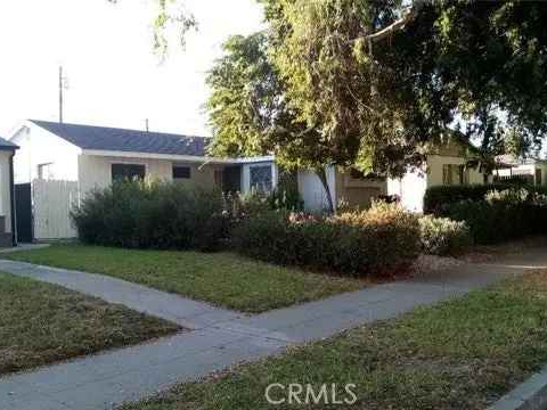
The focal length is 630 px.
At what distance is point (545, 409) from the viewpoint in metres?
5.18

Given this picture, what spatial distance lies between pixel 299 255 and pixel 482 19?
20.3 feet

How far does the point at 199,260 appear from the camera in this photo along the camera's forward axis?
1181 cm

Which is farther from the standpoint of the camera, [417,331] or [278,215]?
[278,215]

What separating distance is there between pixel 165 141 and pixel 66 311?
18.8m

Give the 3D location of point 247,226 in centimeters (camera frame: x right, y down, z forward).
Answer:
(-52, 42, 1257)

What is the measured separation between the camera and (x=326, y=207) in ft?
77.4

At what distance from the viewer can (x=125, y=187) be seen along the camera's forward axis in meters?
16.1

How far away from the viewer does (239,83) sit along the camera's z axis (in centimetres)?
1718

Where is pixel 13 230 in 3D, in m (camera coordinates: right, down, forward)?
(-7.22, 0.71, 17.29)

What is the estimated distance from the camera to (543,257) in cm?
1443

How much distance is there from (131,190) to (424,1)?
328 inches

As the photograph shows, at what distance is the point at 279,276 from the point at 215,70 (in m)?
9.17

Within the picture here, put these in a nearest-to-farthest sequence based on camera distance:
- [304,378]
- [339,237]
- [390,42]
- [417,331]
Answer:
[304,378], [417,331], [339,237], [390,42]

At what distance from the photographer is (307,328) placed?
7.29 metres

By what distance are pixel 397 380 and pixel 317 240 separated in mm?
6221

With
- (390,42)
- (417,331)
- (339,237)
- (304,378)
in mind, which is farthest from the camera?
(390,42)

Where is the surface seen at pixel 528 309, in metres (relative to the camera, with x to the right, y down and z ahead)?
(3.23, 1.32, 7.98)

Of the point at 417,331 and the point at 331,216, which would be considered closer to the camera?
the point at 417,331

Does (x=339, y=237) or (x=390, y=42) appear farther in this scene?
(x=390, y=42)

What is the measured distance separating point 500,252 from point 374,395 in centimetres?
1178

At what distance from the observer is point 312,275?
10796mm

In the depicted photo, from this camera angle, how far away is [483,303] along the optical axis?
27.6ft
